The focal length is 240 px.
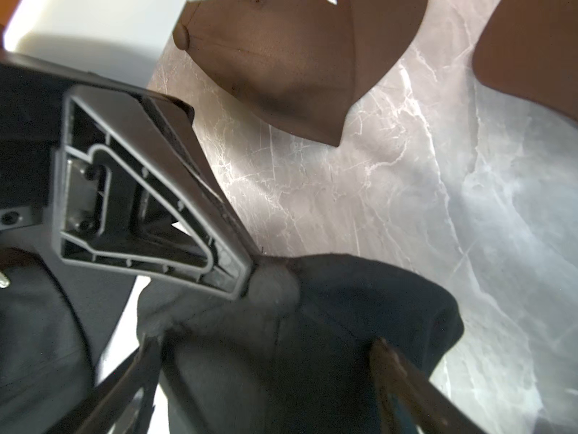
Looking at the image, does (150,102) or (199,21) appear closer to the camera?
(150,102)

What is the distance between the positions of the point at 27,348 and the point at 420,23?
43.9cm

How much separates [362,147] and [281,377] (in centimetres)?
19.1

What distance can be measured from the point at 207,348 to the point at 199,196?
0.053 metres

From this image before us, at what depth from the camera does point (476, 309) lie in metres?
0.190

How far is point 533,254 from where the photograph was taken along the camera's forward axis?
192mm

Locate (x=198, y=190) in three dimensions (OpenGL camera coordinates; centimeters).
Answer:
(-3.2, 0.9, -8.3)

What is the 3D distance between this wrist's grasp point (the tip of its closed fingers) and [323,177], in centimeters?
15.8

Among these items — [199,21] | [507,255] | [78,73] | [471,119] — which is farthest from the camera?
[471,119]

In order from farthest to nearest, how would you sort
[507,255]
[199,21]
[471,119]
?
[471,119], [507,255], [199,21]

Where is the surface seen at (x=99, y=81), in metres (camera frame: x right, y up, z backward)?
(-0.070, 0.047, -0.082)

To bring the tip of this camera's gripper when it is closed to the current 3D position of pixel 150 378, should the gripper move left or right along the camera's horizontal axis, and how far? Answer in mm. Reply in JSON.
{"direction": "left", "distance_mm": 40}

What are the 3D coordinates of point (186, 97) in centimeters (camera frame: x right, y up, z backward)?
(-11.7, 12.7, -26.4)

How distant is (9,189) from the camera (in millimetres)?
77

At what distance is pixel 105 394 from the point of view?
0.063 metres

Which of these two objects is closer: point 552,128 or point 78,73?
point 78,73

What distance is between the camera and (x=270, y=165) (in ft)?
0.767

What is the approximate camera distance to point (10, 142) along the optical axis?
0.071 metres

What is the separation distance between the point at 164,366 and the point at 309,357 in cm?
5.6

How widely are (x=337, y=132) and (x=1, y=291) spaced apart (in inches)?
12.42

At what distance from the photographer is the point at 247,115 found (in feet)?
0.813

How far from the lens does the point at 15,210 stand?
8.3 centimetres

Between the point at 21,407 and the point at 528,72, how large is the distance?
45.8 centimetres

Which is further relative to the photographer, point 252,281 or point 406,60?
point 406,60

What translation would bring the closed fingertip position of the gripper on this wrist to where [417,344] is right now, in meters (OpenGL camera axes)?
(0.056, 0.005, -0.001)

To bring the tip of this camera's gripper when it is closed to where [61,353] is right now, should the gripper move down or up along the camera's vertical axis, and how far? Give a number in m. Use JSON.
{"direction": "down", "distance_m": 0.065}

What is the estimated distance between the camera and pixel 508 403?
178mm
